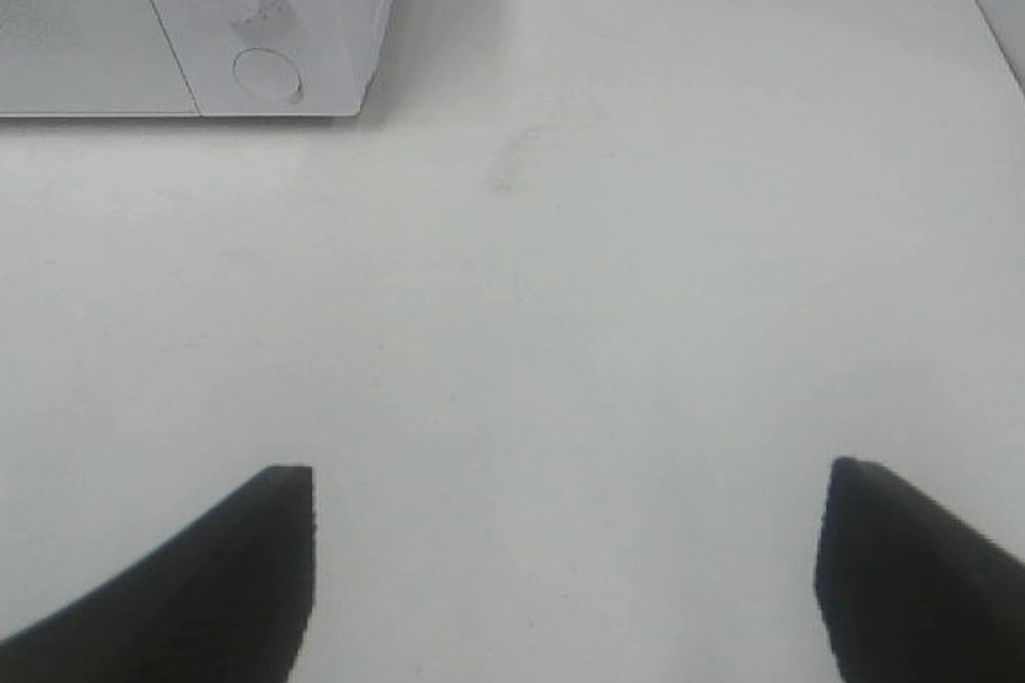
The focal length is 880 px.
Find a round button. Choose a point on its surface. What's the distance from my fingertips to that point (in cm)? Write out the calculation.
Where the fingertips would meet: pixel (568, 524), depth: about 12.0 cm
Round button: pixel (266, 73), depth: about 46.6 cm
Ahead = object depth - fingertip depth = 46.6 - 12.0 = 34.6 cm
Right of the fingertips: about -15.7 cm
Down from the fingertips: about -14.7 cm
Total distance = sqrt(ahead^2 + right^2 + down^2) = sqrt(34.6^2 + (-15.7)^2 + (-14.7)^2) = 40.7 cm
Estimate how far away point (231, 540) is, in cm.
9.3
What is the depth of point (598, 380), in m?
0.398
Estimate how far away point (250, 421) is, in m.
0.388
